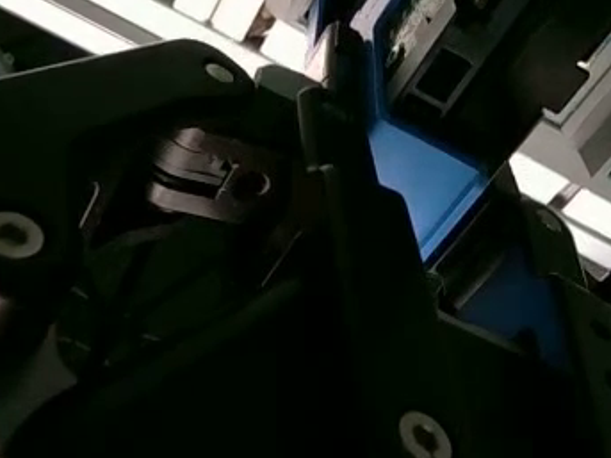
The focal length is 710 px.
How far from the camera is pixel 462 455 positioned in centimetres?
6.9

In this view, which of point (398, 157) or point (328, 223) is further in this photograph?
point (398, 157)

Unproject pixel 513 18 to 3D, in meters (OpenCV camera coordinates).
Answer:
(0.036, -0.036, 0.117)

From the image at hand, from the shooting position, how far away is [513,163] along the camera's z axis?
1.025ft

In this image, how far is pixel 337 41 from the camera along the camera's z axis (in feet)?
0.48

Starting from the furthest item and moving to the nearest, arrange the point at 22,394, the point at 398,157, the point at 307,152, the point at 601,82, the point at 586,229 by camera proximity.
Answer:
the point at 586,229
the point at 601,82
the point at 398,157
the point at 307,152
the point at 22,394

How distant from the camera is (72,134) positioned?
85 mm

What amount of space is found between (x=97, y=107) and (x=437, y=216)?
0.225ft

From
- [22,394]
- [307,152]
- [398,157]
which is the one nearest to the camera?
[22,394]

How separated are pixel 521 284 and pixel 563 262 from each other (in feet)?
0.04

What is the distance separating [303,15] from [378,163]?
0.16m

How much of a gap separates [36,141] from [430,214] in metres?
0.08

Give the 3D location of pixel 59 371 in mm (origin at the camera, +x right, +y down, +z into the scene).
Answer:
(-25, 14, 73)

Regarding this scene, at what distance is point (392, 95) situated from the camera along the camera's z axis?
0.13 meters

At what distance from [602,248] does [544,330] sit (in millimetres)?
264

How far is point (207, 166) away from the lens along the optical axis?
0.353 ft

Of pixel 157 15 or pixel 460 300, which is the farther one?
pixel 157 15

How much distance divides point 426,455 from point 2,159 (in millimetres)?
54

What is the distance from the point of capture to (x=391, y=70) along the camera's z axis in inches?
5.41

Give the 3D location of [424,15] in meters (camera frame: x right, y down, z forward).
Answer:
(0.023, -0.042, 0.133)

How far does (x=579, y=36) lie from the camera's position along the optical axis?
0.380 feet

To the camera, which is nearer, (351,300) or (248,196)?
(351,300)

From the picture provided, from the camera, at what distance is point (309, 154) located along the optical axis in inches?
4.20
